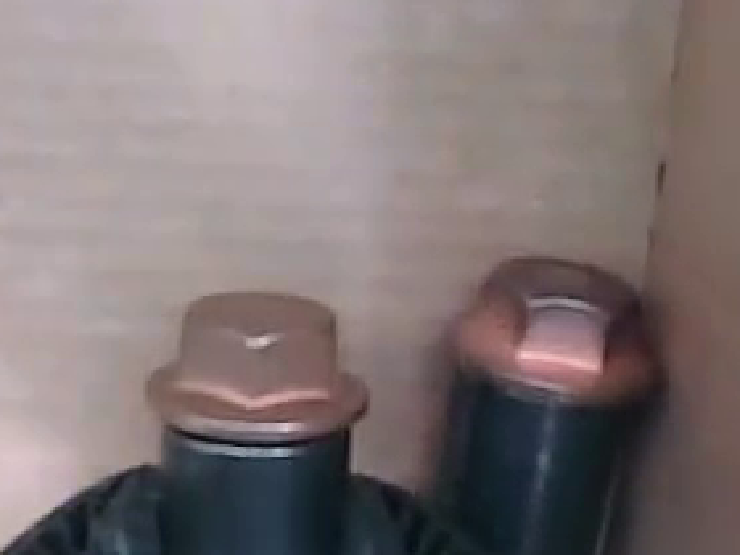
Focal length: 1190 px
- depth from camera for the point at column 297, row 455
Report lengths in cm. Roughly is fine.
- 11 cm
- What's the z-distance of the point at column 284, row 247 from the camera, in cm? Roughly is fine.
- 13 cm
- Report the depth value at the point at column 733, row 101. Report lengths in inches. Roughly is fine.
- 4 in
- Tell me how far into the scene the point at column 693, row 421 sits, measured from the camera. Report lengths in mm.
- 115 mm
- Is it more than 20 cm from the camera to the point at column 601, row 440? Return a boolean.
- false
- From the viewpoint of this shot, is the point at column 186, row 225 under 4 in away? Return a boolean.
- false
